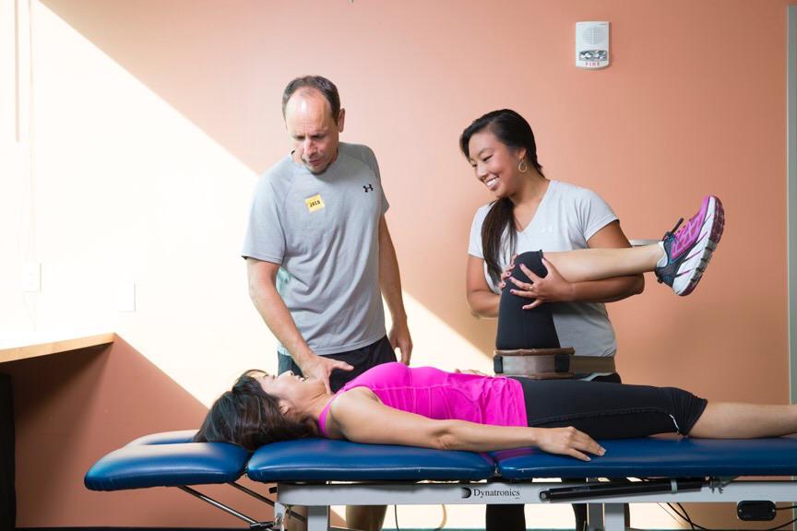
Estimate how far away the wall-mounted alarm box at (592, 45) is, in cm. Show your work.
Edge pixels: (592, 21), (592, 69)
Physical size ≈ 18.3 cm
Size in the image = 69 - 21 = 48 px
Focal length ≈ 780 px
Depth = focal length · physical size / size in the image = 780 · 18.3 / 48 = 297.4 cm
